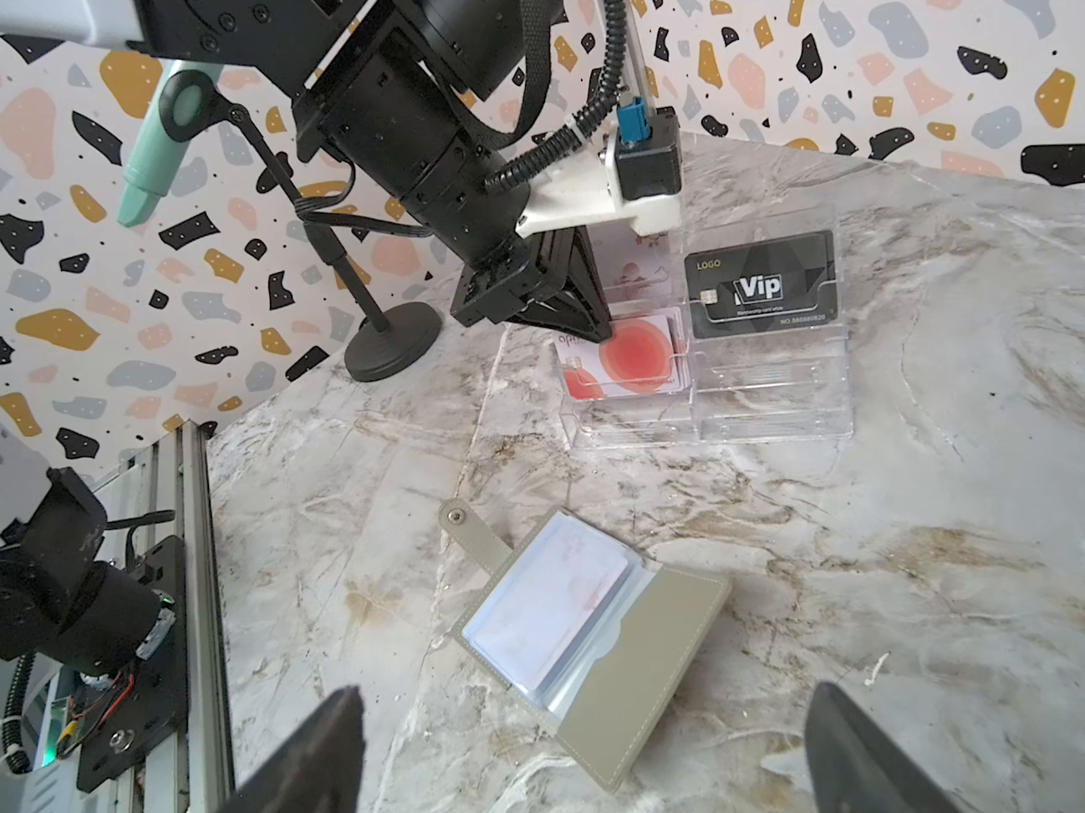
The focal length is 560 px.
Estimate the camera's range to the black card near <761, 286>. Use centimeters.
about 37 cm
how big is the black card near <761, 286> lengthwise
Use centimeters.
about 9 cm
